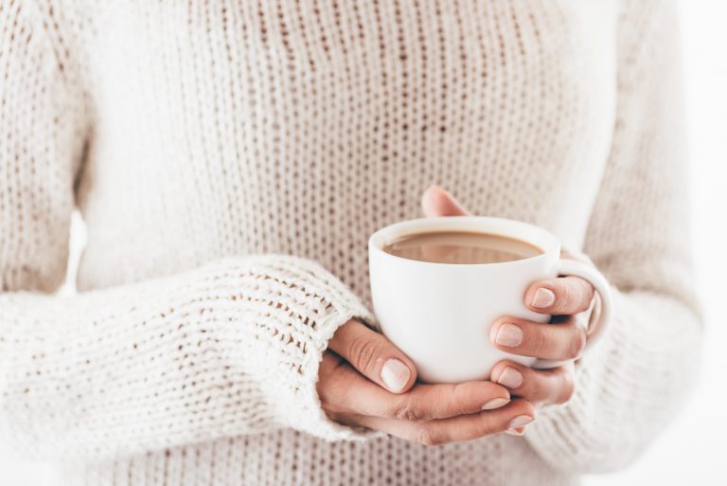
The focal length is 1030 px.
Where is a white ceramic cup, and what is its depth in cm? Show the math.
Position in the image: (465, 297)
Edge pixels: (374, 307), (607, 282)
Size in pixels = sqrt((607 - 374)^2 + (307 - 282)^2) = 234 px
Physical size: about 12.0 cm
Depth = focal length * physical size / size in pixels = 1030 * 12.0 / 234 = 52.8 cm
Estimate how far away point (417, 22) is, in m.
0.698
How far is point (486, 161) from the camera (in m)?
0.720
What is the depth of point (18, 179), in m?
0.676
